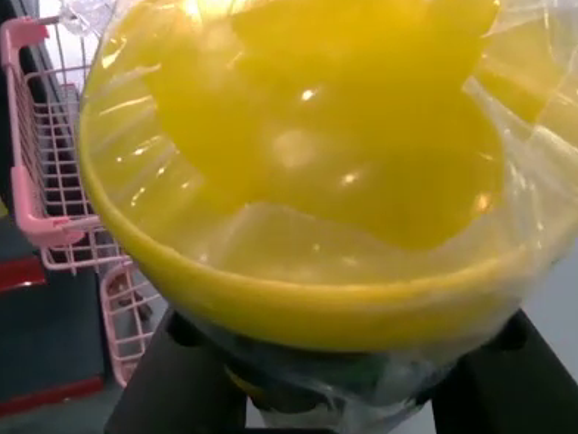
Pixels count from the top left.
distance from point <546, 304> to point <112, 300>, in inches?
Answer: Approx. 47.0 in
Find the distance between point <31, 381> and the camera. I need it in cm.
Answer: Approx. 92.3 cm
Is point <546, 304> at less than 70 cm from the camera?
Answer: Nope
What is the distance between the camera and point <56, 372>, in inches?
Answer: Approx. 36.8 in
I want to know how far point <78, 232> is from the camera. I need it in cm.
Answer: Approx. 42.8 cm
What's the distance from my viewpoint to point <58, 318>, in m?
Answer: Approx. 0.981 m
